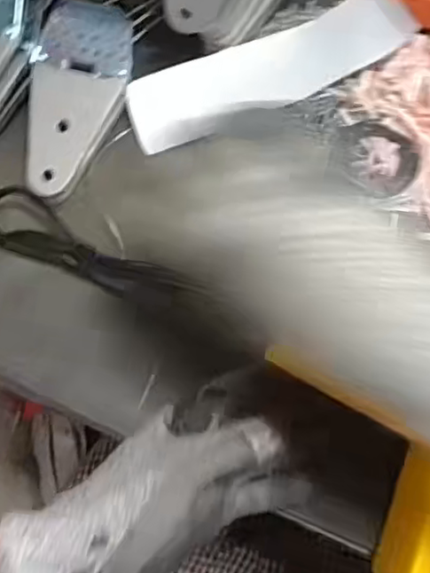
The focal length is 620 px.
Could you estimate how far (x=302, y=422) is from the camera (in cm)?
37.4

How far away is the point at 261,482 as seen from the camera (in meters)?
0.37

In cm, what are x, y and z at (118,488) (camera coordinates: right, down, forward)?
(-4.6, 9.0, 30.6)

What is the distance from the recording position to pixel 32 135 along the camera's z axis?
41.4 cm

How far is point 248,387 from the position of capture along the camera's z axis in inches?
14.49

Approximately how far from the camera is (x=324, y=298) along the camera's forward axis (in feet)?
0.79

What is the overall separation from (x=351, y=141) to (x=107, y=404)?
0.26 metres

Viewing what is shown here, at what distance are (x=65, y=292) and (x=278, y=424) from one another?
0.15m

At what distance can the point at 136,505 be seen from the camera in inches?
11.87

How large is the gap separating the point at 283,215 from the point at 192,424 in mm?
149

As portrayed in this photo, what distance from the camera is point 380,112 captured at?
0.46 metres

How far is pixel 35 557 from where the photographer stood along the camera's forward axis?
29.9cm

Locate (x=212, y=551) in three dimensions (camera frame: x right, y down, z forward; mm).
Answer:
(-6, 215, 571)

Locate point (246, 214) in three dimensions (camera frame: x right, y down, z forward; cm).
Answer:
(1.2, -3.0, 24.1)

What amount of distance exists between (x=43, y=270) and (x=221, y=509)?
0.17 m

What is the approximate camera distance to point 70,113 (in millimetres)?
417

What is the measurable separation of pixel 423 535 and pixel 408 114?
0.27 metres

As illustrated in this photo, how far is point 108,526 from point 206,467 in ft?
0.17
